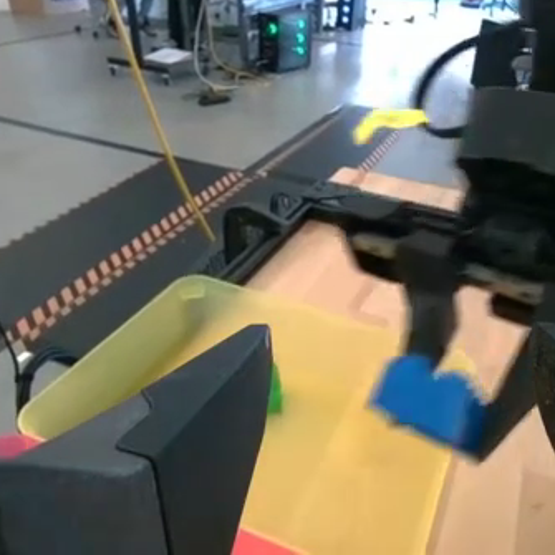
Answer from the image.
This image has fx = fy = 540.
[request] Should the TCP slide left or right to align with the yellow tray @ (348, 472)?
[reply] In this image, the yellow tray @ (348, 472) sits on the gripper's left.
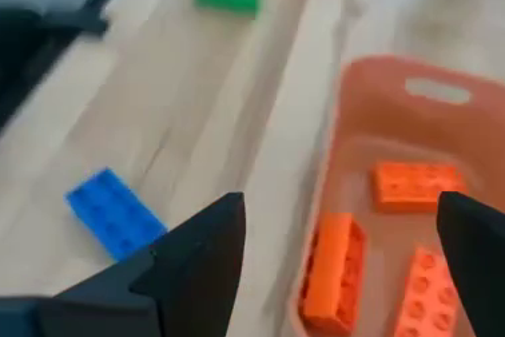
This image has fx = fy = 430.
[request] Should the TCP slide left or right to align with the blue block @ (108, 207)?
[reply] In this image, the blue block @ (108, 207) sits on the gripper's left.
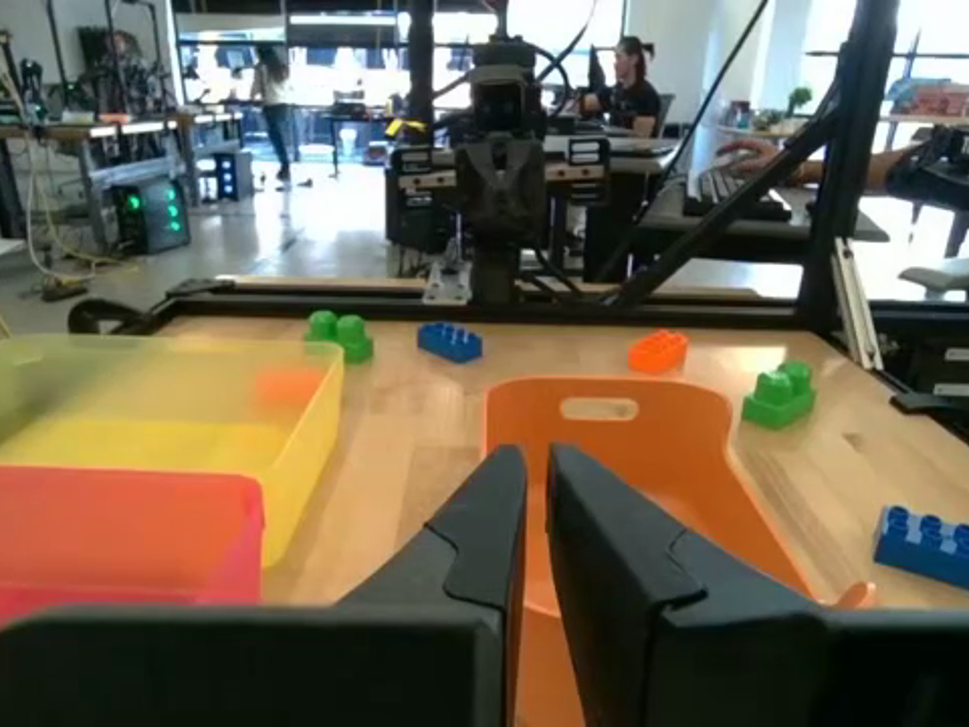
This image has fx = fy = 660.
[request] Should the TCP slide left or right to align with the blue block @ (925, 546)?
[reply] In this image, the blue block @ (925, 546) sits on the gripper's right.
